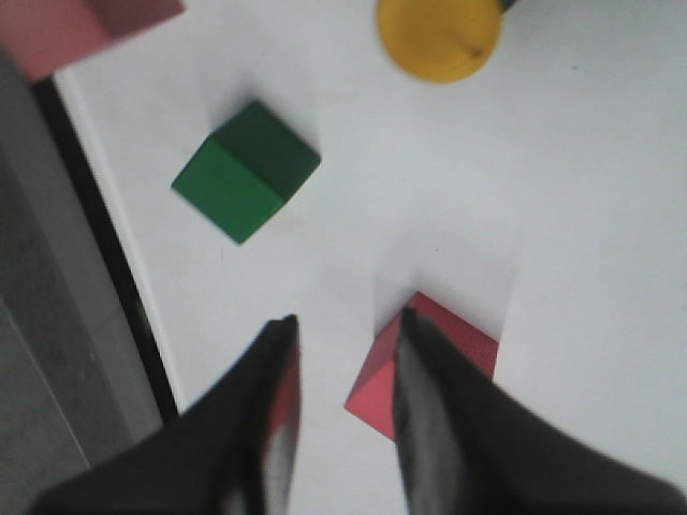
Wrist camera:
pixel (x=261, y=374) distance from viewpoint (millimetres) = 91
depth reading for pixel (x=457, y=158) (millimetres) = 260
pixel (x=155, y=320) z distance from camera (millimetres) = 446
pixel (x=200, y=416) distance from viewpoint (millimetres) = 77
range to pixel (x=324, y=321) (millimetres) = 367
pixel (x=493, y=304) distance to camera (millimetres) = 303
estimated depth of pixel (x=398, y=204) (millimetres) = 289
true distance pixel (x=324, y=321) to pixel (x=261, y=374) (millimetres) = 279
